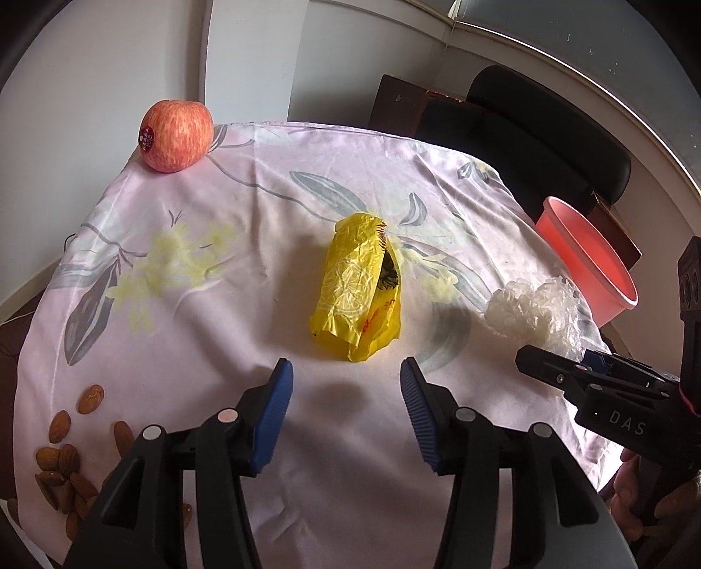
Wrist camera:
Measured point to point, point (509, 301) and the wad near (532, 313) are 1.9 centimeters apart.
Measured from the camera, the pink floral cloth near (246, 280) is 15.5 centimeters away.
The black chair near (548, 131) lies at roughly 71.4 centimeters from the camera.
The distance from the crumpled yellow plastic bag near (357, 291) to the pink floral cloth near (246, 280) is 6.8 centimeters.
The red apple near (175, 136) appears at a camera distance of 17.5 centimeters.
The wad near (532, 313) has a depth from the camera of 14.3 centimeters.
